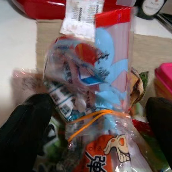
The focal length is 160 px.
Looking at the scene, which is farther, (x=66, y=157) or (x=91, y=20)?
(x=91, y=20)

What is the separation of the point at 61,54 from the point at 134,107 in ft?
0.240

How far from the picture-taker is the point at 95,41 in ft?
0.247

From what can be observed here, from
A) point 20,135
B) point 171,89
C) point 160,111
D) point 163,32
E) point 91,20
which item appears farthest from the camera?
point 163,32

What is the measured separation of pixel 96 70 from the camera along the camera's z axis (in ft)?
0.265

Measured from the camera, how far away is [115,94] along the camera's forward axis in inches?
3.28

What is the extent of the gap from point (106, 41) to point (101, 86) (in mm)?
23

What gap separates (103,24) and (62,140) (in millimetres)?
71

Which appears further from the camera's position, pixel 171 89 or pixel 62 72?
pixel 171 89

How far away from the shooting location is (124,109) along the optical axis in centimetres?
8.4

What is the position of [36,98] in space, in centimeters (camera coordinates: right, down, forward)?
(-2.9, 0.7, 8.8)

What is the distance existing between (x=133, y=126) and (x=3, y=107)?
12.4 centimetres

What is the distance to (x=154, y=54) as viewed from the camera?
308 millimetres

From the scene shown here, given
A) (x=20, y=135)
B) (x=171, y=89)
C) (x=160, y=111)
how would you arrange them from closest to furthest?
(x=20, y=135)
(x=160, y=111)
(x=171, y=89)

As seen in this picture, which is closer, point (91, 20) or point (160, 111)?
point (160, 111)

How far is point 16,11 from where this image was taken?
300 millimetres

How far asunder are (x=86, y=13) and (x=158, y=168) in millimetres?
262

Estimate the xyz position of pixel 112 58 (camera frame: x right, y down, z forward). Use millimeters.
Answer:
(13, -14, 78)

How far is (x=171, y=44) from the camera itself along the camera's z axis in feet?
1.189

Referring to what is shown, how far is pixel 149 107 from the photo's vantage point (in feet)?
0.324

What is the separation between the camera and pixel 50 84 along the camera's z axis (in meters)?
0.101

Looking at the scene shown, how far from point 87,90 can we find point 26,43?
0.631 feet

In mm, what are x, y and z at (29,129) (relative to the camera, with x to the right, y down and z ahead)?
(-25, 19, 68)
